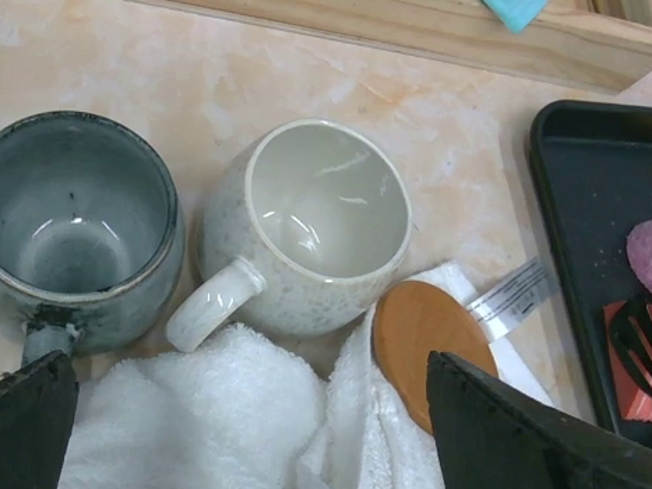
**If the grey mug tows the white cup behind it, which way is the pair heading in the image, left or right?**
left

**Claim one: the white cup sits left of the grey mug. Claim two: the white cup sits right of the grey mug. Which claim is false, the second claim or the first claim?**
the first claim

